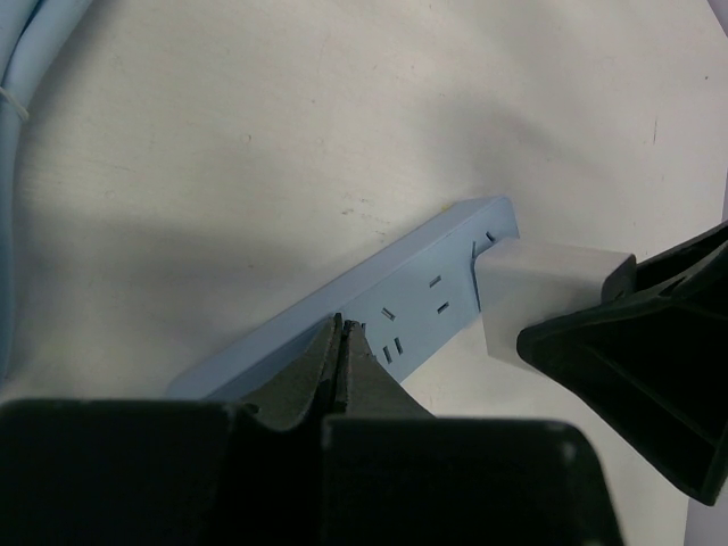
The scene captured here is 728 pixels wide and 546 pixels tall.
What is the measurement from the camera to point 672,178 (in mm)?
426

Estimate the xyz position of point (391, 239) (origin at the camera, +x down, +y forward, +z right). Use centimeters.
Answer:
(-1.7, 20.4, 1.3)

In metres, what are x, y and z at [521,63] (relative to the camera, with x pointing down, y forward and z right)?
(-0.124, 0.257, 0.093)

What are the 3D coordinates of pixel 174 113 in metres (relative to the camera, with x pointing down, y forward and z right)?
(-0.052, 0.141, -0.060)

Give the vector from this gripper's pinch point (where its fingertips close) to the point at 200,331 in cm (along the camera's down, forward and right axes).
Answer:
(0.1, 0.2, -4.9)

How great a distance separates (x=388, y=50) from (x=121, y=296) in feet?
0.484

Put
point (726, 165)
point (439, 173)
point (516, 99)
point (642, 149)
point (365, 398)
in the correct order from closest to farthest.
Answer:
1. point (365, 398)
2. point (439, 173)
3. point (516, 99)
4. point (642, 149)
5. point (726, 165)

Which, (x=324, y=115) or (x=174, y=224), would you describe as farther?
(x=324, y=115)

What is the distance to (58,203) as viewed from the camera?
4.87 inches

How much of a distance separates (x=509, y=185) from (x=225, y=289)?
17.7cm

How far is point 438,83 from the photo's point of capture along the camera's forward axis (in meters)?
0.216

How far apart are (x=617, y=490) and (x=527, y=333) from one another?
0.319m

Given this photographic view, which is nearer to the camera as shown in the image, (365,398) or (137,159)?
(365,398)

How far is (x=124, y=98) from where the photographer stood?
0.132m

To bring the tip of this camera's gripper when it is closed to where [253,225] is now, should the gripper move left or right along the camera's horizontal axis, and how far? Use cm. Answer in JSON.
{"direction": "left", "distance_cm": 3.4}

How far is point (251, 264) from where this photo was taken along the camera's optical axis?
0.531 ft

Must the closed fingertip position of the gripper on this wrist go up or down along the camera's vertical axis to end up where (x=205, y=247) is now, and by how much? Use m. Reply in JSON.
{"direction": "up", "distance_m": 0.027}

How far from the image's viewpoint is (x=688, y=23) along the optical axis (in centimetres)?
42.3

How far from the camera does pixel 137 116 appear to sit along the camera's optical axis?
134 millimetres

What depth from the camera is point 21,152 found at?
11.8 centimetres

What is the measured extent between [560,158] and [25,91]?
0.283 metres

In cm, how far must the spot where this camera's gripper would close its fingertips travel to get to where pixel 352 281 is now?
2.9

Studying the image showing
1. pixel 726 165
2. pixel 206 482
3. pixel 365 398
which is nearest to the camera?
pixel 206 482

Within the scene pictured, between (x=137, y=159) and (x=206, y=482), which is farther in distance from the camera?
(x=137, y=159)

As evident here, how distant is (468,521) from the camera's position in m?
0.029

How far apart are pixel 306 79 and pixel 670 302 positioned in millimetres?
143

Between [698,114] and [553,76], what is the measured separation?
298 mm
